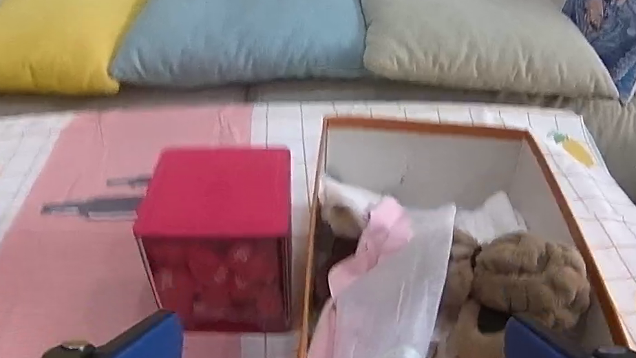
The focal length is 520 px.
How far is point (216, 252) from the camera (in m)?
0.393
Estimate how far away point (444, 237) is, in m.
0.374
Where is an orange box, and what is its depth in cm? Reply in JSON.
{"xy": [423, 163], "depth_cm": 54.5}
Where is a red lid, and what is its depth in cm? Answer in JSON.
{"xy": [213, 191], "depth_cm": 40.9}
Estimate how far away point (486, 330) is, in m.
0.342
